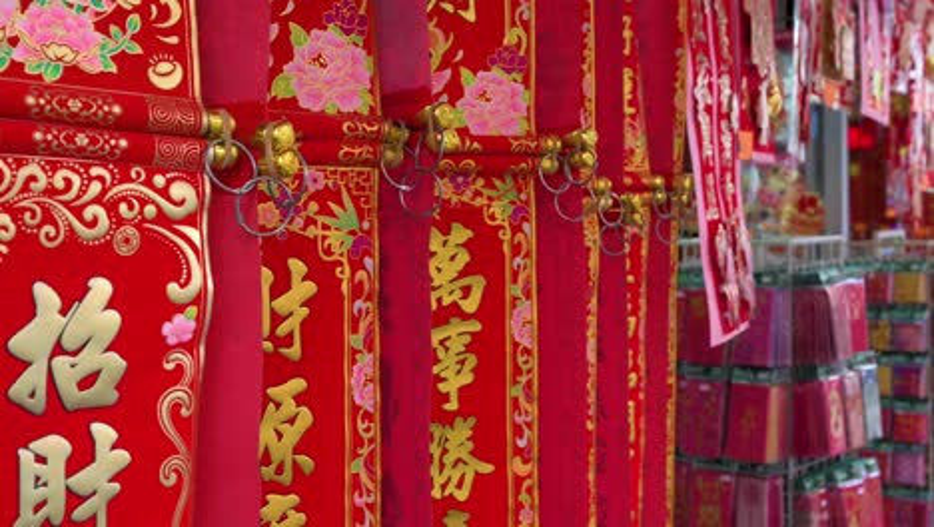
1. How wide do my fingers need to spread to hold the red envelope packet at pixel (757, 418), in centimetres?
Approx. 10.7 centimetres
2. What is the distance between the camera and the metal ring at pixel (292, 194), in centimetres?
Approx. 116.1 centimetres
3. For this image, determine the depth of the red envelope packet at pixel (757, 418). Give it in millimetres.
Approx. 3020 millimetres
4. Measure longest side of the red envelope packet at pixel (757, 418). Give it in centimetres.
Approx. 16.1 centimetres
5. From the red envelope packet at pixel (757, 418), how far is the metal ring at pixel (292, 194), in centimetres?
Approx. 199.3 centimetres
